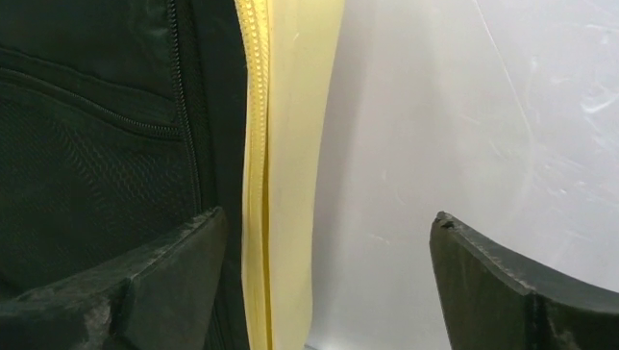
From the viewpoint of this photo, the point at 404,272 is 33.6 cm away.
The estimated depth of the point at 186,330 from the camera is 11.6 cm.
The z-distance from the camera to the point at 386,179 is 28.4 cm.
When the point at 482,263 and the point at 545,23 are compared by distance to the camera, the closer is the point at 482,263.
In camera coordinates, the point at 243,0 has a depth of 11.3 cm.
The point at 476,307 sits 10.2 cm from the camera.
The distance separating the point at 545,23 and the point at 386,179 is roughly 13.5 cm.
